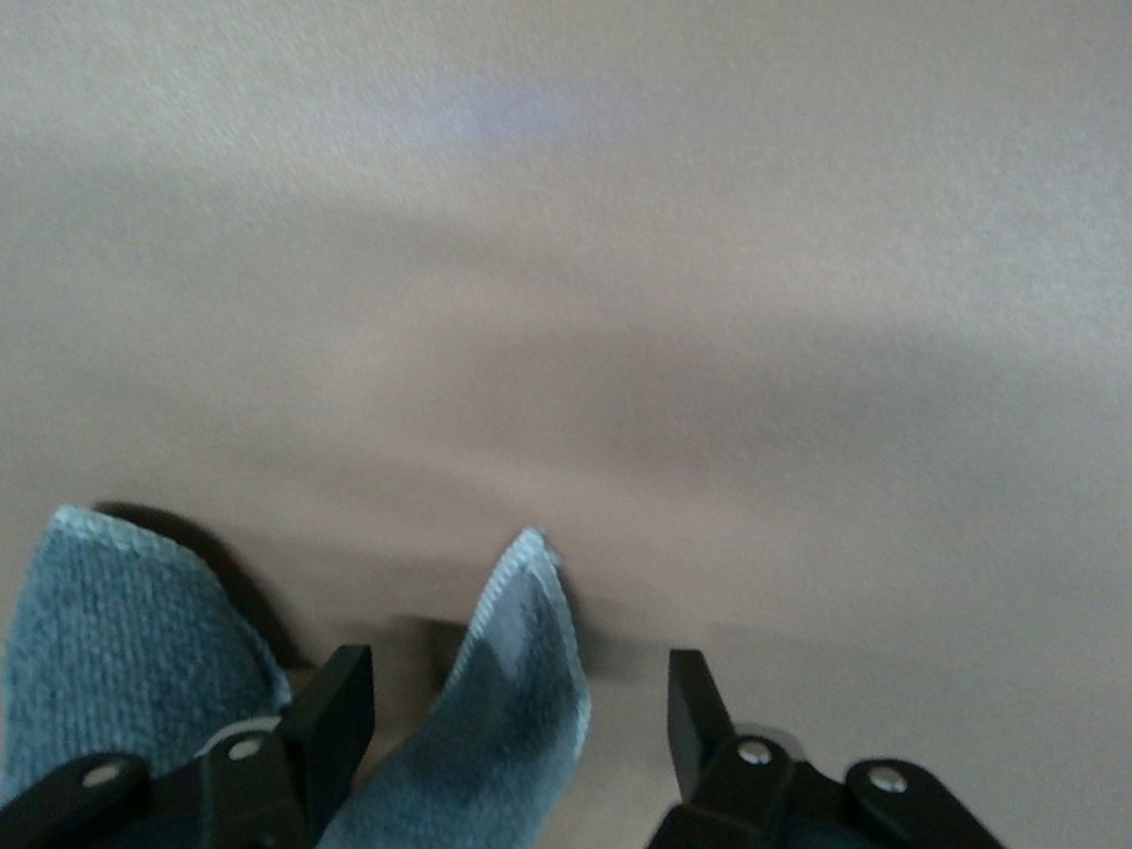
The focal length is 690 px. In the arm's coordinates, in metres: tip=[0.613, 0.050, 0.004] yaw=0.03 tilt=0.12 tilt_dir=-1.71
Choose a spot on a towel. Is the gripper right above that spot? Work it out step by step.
Towel: at (526, 665)
Spot straight below the gripper: (525, 676)
Offset right in the image ≈ 0.001 m
Offset up in the image ≈ 0.006 m
Image right, in the arm's axes = (cos(yaw), sin(yaw)) = (cos(0.03), sin(0.03)) = (1.000, 0.030)
Image up, in the arm's axes = (-sin(yaw), cos(yaw)) = (-0.030, 1.000)
Move = offset right × image right + offset up × image up = 0.001 × (1.000, 0.030) + 0.006 × (-0.030, 1.000) = (0.001, 0.006) m
New position = tip + move = (0.613, 0.050) + (0.001, 0.006) = (0.614, 0.056) m
Length of the move = √(0.001² + 0.006²) = 0.006 m
Lined up (within 0.02 m)? 0.006 < 0.02, so yes
